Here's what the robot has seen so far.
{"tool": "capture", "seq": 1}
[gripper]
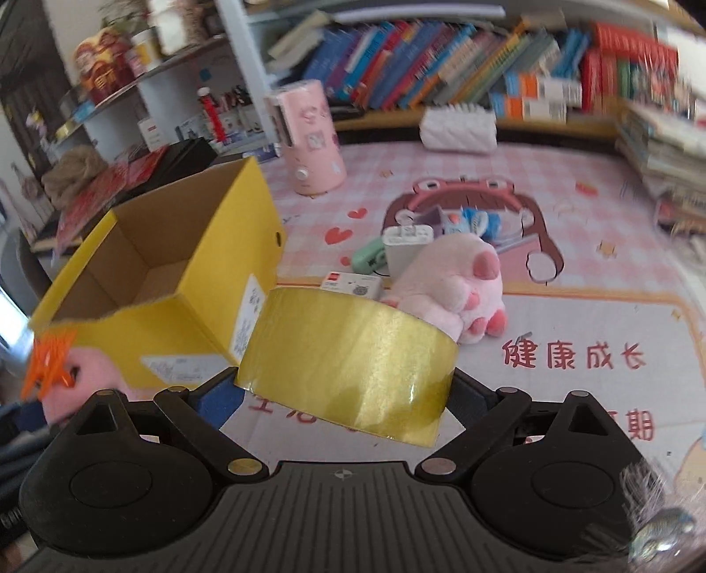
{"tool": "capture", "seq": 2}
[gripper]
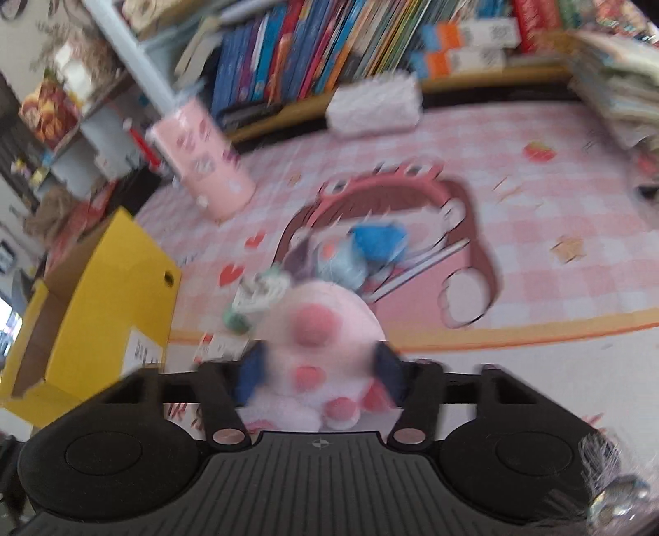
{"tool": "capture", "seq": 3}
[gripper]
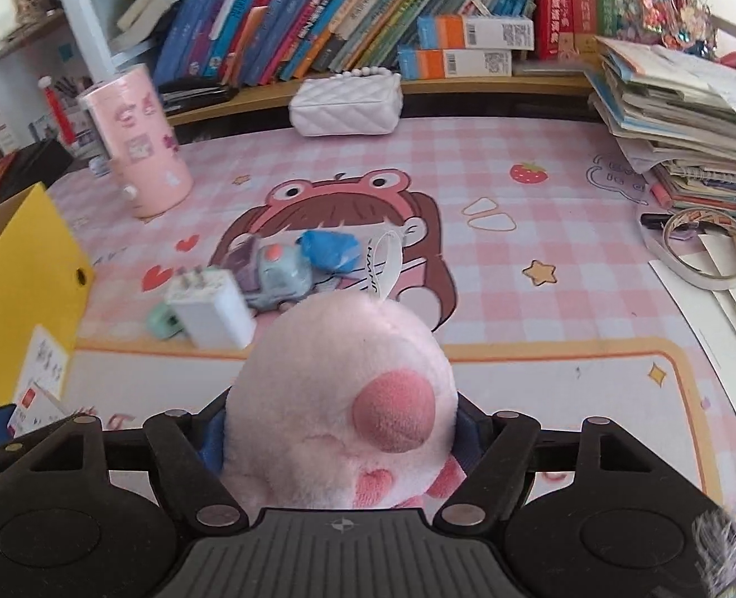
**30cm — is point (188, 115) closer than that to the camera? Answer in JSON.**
{"answer": false}

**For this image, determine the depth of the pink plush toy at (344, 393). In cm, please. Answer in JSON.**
{"answer_cm": 9.2}

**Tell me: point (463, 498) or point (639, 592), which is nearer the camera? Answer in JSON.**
{"answer": "point (639, 592)"}

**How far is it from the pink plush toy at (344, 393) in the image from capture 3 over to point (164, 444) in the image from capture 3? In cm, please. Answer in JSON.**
{"answer_cm": 4.1}

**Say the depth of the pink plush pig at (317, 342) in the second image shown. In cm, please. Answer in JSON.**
{"answer_cm": 12.7}

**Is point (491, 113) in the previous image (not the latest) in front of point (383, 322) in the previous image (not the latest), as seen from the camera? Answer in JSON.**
{"answer": false}

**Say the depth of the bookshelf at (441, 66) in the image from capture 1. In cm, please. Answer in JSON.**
{"answer_cm": 48.8}

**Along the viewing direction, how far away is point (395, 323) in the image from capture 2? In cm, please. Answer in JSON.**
{"answer_cm": 20.8}

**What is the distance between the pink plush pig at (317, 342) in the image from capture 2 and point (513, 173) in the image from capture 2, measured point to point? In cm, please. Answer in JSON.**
{"answer_cm": 25.7}

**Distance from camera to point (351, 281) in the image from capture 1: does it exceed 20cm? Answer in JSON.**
{"answer": true}

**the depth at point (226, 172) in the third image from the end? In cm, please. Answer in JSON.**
{"answer_cm": 35.2}

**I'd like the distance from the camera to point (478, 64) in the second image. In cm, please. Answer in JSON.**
{"answer_cm": 32.1}

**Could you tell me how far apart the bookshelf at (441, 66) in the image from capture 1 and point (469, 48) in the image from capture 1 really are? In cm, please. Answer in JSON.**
{"answer_cm": 6.9}

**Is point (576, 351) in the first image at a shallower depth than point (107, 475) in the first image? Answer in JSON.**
{"answer": false}

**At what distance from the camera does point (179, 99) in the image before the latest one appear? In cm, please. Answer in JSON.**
{"answer_cm": 48.3}

